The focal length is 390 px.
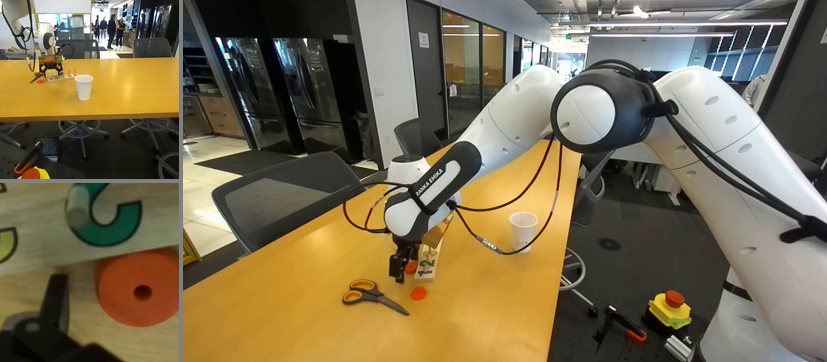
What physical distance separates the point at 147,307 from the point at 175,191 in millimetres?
49

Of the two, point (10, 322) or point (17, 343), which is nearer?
point (17, 343)

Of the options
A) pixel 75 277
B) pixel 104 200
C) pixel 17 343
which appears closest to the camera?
pixel 17 343

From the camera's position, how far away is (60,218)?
0.14 metres

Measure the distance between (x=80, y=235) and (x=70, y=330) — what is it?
0.05m

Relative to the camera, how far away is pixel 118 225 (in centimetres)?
14.0

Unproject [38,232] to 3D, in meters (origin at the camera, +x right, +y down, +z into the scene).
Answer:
(-0.019, -0.015, 0.143)

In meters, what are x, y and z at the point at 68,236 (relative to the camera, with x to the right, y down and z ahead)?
(-0.008, -0.013, 0.144)

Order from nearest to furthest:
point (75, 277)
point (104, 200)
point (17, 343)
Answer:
point (17, 343)
point (104, 200)
point (75, 277)

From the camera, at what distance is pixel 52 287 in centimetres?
14.3

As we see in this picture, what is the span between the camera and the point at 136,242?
5.67 inches

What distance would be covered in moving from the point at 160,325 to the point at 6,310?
0.07m

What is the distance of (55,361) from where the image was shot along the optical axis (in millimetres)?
97

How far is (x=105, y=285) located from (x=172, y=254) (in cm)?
2.8

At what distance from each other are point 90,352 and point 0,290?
3.19 inches

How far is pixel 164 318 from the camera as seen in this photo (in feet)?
0.52

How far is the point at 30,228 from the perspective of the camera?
142mm

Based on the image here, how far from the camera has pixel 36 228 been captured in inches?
5.58

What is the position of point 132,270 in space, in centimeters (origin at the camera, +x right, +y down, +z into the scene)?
(1.6, -0.1, 14.8)

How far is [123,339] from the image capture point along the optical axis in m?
0.18

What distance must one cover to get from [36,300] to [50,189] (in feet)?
0.18

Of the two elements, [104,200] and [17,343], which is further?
[104,200]
